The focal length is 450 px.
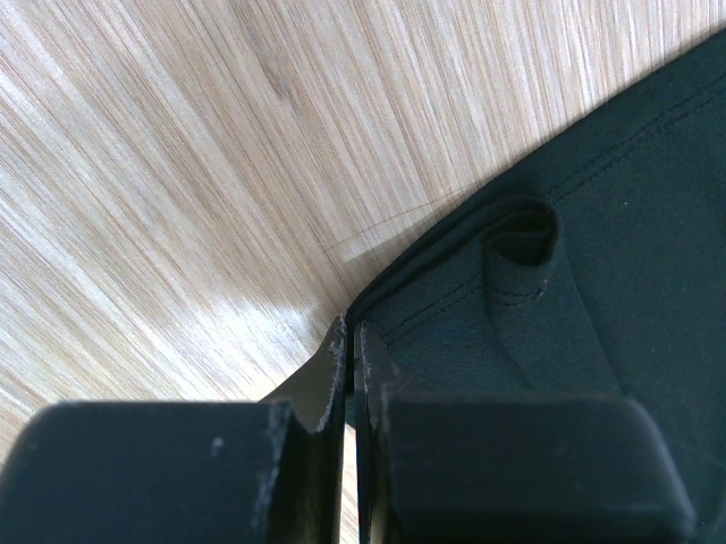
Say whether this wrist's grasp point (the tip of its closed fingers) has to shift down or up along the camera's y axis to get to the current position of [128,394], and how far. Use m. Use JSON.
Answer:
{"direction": "down", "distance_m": 0.023}

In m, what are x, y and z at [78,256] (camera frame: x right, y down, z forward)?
(-0.082, -0.005, 0.127)

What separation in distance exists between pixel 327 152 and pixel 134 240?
0.204 ft

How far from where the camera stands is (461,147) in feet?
0.472

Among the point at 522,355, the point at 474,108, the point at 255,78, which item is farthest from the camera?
the point at 522,355

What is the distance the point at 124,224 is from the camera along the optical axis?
0.127 meters

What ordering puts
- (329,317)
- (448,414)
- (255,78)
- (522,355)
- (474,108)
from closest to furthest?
(448,414)
(255,78)
(474,108)
(329,317)
(522,355)

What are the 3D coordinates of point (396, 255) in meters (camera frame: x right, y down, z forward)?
(0.011, -0.007, 0.156)

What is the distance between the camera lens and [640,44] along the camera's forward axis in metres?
0.144

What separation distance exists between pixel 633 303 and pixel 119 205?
194 millimetres

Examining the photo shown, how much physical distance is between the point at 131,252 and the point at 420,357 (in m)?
0.106

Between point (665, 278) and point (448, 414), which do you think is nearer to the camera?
point (448, 414)

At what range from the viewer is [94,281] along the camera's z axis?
0.432ft

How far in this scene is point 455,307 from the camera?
163mm

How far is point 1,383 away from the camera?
0.138 metres

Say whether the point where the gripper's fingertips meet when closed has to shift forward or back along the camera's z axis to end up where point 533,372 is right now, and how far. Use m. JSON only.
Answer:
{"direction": "forward", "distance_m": 0.038}

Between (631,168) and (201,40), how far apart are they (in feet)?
0.476

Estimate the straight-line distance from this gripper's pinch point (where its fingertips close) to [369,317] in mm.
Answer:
12

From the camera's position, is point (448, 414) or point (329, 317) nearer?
point (448, 414)

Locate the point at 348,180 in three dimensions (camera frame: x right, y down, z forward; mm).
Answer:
(-5, -29, 139)

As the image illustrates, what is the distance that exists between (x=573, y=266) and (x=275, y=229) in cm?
11.3

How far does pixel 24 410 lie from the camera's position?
144mm

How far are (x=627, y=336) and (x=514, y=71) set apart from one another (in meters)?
0.126

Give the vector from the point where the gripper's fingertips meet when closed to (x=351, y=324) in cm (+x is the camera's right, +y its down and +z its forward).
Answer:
(-0.1, 0.0, 0.9)

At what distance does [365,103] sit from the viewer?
130 mm

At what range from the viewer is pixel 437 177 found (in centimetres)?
14.7
